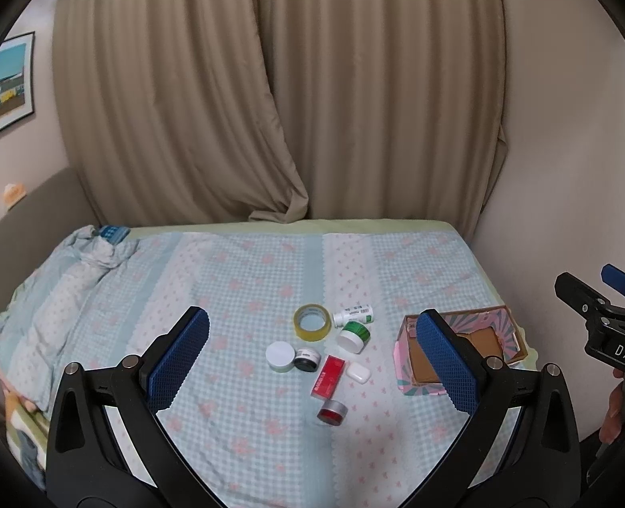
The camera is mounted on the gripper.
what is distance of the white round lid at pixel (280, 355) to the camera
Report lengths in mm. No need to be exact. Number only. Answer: 545
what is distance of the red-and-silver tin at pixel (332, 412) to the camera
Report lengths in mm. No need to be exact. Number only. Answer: 430
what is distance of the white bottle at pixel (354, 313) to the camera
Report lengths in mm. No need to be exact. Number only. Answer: 618
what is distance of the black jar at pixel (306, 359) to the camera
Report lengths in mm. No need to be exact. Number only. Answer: 528
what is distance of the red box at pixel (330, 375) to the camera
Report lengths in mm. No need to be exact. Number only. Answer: 505
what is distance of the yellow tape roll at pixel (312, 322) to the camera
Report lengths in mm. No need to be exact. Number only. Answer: 643
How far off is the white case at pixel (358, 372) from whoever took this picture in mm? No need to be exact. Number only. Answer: 522
